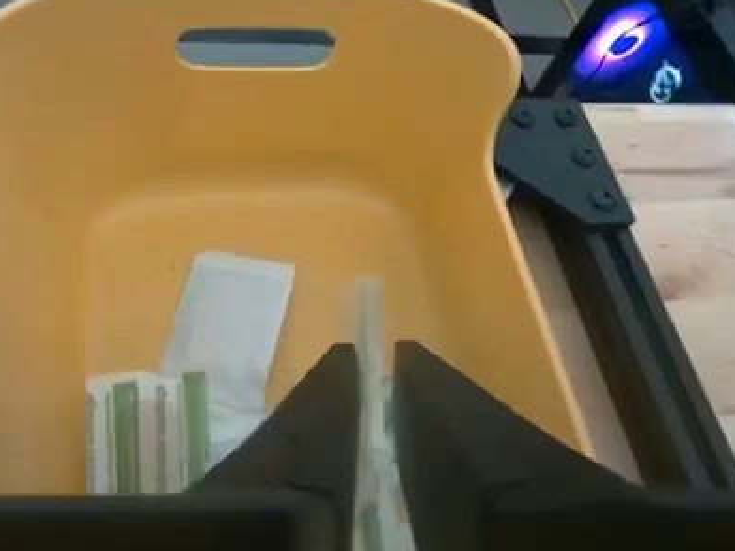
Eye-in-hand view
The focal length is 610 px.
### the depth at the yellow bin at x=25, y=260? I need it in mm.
151 mm

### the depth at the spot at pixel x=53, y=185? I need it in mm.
170 mm

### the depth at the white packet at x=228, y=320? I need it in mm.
191 mm

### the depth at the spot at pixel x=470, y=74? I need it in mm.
184 mm

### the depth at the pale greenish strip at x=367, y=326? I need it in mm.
203 mm

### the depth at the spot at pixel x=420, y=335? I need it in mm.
205 mm

